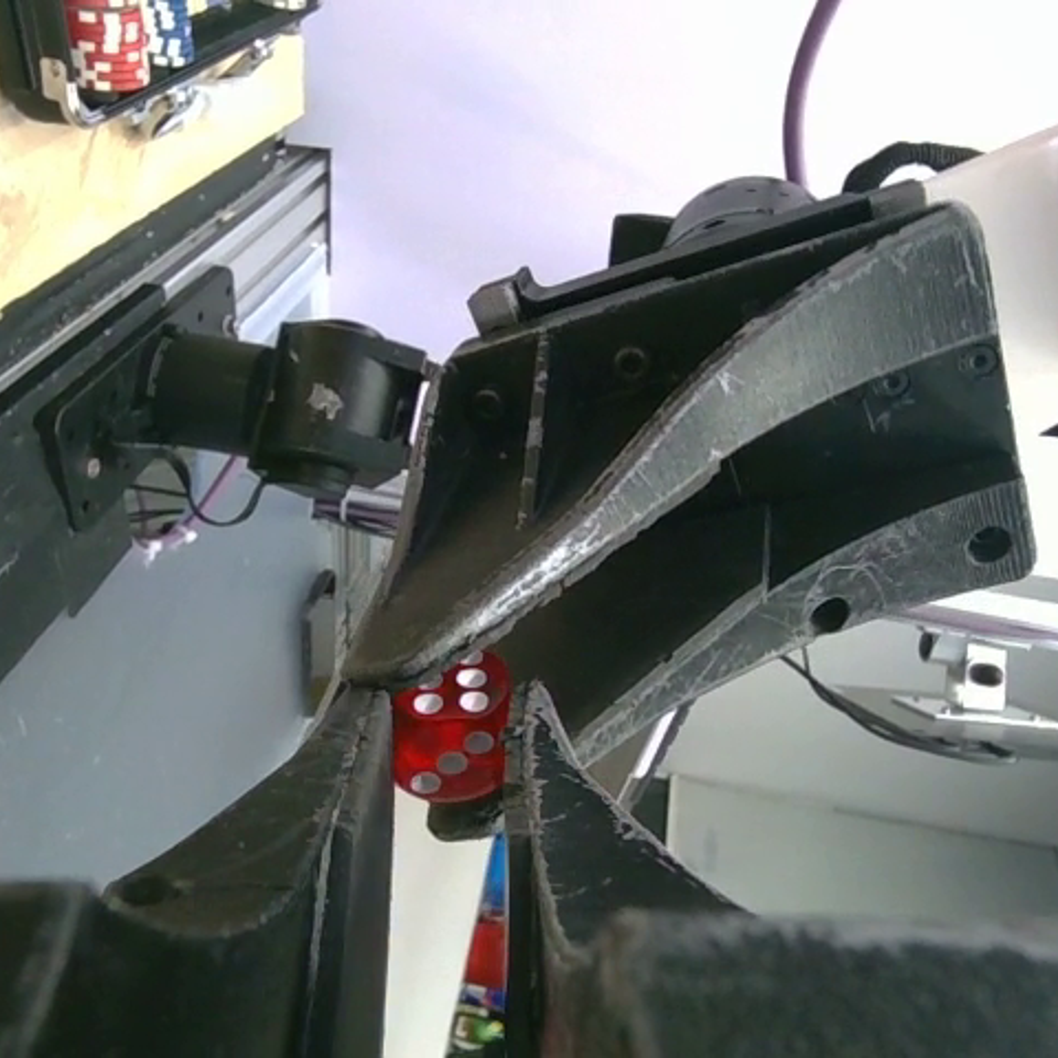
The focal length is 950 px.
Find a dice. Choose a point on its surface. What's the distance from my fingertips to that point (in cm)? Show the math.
Where the fingertips would meet: at (454, 693), depth ≈ 14.8 cm
Dice: at (448, 710), depth ≈ 13.5 cm
Forward = object depth - fingertip depth = 13.5 - 14.8 = -1.3 cm
Right of the fingertips ≈ 0.0 cm
Down from the fingertips ≈ 0.0 cm
Straight-line distance = √(forward² + right² + down²) = √((-1.3)² + 0.0² + 0.0²) = 1.3 cm
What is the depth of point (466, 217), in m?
0.745
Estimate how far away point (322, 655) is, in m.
0.959
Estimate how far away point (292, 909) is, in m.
0.063
